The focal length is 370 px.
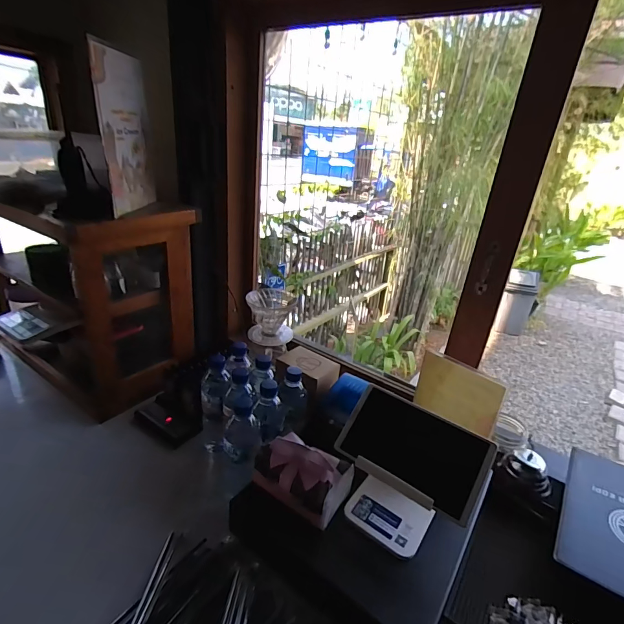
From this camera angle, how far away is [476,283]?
73.8 centimetres

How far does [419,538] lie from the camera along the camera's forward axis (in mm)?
568

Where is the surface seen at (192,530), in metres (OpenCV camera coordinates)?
(-0.207, 0.378, 0.645)

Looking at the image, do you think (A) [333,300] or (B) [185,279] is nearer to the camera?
(B) [185,279]

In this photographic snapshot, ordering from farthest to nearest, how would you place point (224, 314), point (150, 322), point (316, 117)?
1. point (316, 117)
2. point (224, 314)
3. point (150, 322)

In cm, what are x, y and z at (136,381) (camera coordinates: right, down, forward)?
(-43.8, 17.3, 92.8)

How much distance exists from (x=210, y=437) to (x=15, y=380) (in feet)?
2.180

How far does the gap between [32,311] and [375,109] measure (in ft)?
7.909

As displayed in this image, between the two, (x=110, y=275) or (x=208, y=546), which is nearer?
(x=208, y=546)

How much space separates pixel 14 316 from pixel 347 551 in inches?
34.54

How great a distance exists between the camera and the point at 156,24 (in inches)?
30.88

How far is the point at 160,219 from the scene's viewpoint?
82.3cm

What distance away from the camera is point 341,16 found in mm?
861

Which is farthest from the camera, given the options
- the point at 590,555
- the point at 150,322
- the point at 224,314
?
the point at 224,314

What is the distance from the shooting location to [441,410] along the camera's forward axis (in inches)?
26.70

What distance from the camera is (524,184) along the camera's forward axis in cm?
64.4

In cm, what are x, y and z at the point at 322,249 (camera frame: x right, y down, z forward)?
(7.1, -43.9, 261.9)

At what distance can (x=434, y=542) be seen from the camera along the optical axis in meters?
0.567

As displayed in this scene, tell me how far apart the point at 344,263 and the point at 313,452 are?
2353 millimetres

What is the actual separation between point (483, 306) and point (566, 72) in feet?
1.308

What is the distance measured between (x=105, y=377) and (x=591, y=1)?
3.637ft

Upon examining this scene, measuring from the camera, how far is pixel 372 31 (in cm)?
217.7

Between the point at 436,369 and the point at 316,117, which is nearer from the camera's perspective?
the point at 436,369
